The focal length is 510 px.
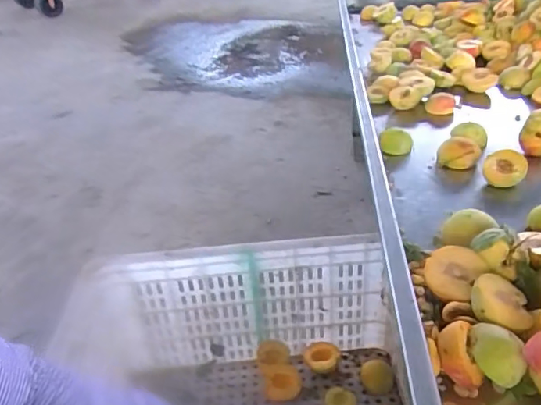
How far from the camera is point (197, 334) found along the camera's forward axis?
956 mm

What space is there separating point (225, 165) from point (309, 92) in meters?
0.701

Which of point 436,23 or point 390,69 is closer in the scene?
point 390,69

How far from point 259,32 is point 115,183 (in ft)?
5.069

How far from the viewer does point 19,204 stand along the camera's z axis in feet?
4.915

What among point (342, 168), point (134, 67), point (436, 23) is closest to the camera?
point (436, 23)

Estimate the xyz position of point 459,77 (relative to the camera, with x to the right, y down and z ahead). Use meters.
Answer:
(0.396, -0.262, 1.039)

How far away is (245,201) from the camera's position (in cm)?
148.1

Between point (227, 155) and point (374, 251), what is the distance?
3.061 feet

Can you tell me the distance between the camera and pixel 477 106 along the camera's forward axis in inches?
39.18

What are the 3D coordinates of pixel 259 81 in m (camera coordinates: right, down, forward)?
(-0.048, -0.541, 2.270)

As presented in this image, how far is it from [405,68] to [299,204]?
0.531 metres

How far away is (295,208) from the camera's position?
1443 millimetres

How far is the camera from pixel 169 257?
84.9cm

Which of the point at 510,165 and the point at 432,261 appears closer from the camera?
the point at 432,261

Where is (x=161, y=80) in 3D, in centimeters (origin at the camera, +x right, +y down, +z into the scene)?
(-48.8, -54.8, 231.4)

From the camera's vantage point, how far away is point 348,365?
955 millimetres

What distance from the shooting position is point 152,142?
1.786 m

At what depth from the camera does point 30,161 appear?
171.8cm

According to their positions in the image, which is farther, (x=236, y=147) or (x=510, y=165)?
(x=236, y=147)

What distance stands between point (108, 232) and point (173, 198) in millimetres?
233

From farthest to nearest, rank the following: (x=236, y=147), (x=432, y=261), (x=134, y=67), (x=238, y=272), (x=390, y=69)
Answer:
(x=134, y=67)
(x=236, y=147)
(x=390, y=69)
(x=238, y=272)
(x=432, y=261)

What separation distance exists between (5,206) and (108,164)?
12.62 inches
